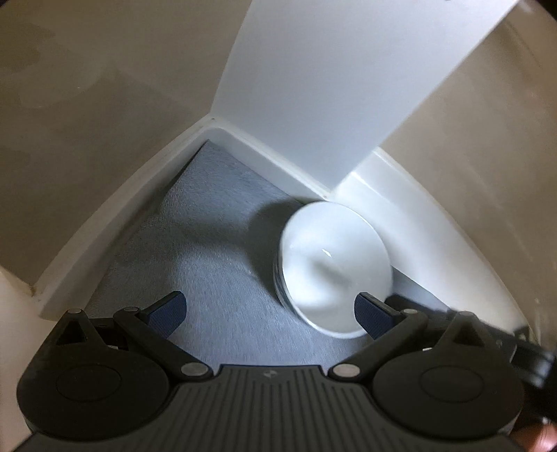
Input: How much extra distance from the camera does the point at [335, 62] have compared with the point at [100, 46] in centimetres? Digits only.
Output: 9.1
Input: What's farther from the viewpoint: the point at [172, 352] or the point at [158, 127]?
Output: point at [158, 127]
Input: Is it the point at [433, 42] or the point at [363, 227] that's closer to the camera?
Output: point at [433, 42]
